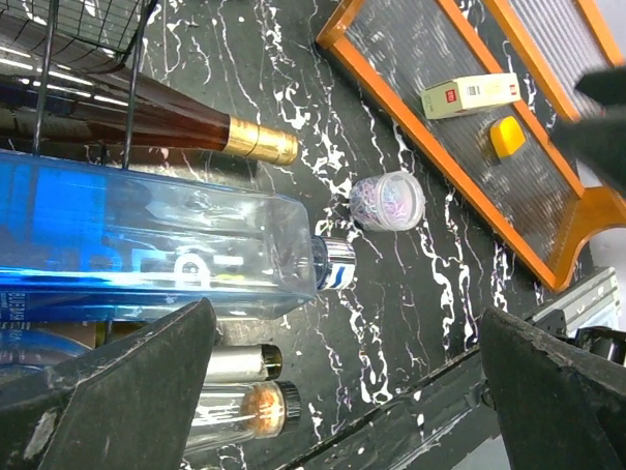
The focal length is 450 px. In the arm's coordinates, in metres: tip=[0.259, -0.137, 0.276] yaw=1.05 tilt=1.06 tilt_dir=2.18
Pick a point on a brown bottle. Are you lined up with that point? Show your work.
Brown bottle: pixel (0, 49)
Going straight down, the gripper lands at: (237, 293)
Gap right in the picture ≈ -0.096 m
Gap up in the picture ≈ 0.132 m
Picture right, in the arm's axes = (cos(yaw), sin(yaw)) = (cos(1.05), sin(1.05)) = (0.498, 0.867)
Picture up, in the arm's axes = (-sin(yaw), cos(yaw)) = (-0.867, 0.498)
Move = gap right · picture right + gap up · picture up = -0.096 · (0.498, 0.867) + 0.132 · (-0.867, 0.498) = (-0.162, -0.017) m
Goal = tip + move = (0.259, -0.137) + (-0.162, -0.017) = (0.097, -0.154) m
Length of the move = √((-0.162)² + (-0.017)²) = 0.163 m
Lined up (within 0.02 m)? 0.163 ≥ 0.02, so no
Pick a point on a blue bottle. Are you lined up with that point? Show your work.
Blue bottle: pixel (66, 240)
Going straight down, the gripper lands at: (237, 293)
Gap right in the picture ≈ -0.071 m
Gap up in the picture ≈ 0.023 m
Picture right, in the arm's axes = (cos(yaw), sin(yaw)) = (cos(1.05), sin(1.05)) = (0.498, 0.867)
Picture up, in the arm's axes = (-sin(yaw), cos(yaw)) = (-0.867, 0.498)
Move = gap right · picture right + gap up · picture up = -0.071 · (0.498, 0.867) + 0.023 · (-0.867, 0.498) = (-0.055, -0.050) m
Goal = tip + move = (0.259, -0.137) + (-0.055, -0.050) = (0.204, -0.187) m
Length of the move = √((-0.055)² + (-0.050)²) = 0.074 m
Lined up (within 0.02 m)? 0.074 ≥ 0.02, so no
